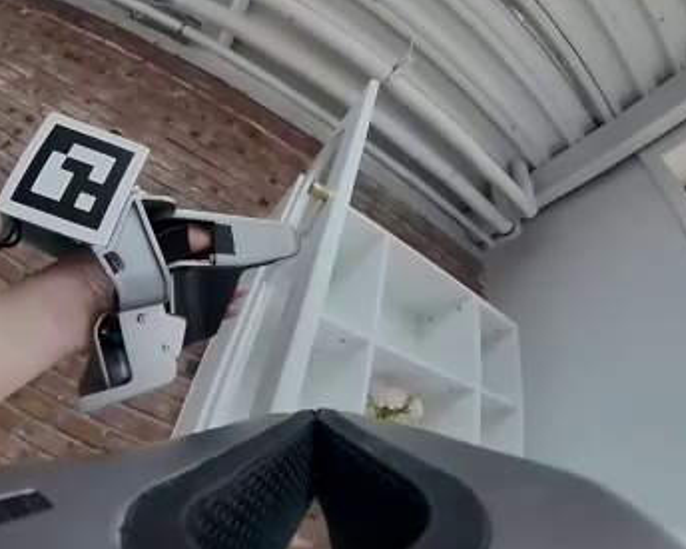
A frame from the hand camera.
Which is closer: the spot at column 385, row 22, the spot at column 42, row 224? The spot at column 42, row 224 is the nearer one.
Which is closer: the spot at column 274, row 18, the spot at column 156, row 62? The spot at column 156, row 62 is the nearer one.
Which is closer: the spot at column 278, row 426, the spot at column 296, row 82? The spot at column 278, row 426 is the nearer one.
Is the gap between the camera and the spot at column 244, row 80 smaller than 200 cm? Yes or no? Yes
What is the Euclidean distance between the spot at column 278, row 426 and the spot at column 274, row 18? 168.1 cm or so.
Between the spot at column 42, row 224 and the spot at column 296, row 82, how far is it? The distance is about 137.7 cm.
